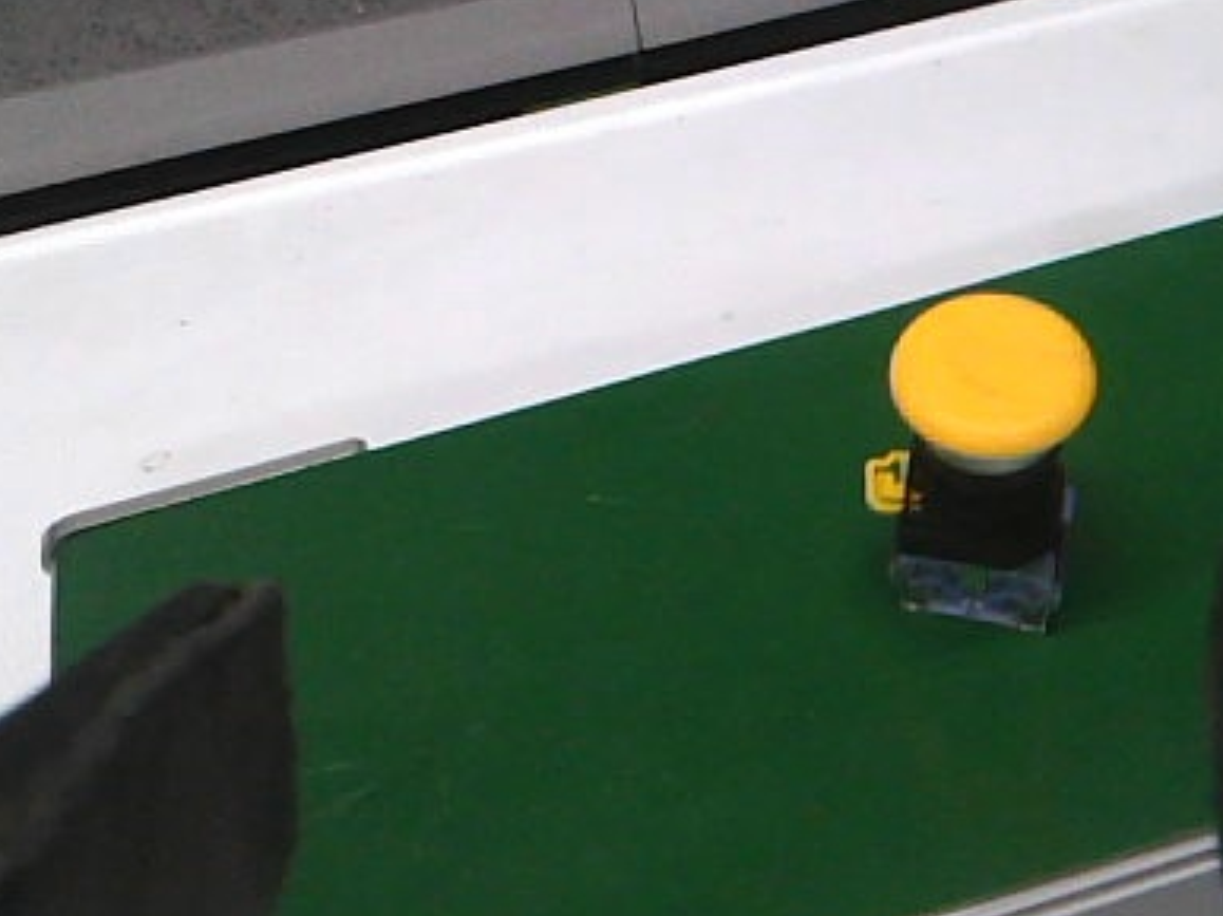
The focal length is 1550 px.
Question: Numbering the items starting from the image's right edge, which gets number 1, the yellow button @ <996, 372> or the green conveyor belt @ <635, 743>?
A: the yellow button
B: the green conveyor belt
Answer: A

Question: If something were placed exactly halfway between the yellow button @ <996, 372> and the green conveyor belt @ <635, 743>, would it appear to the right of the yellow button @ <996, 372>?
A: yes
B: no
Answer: B

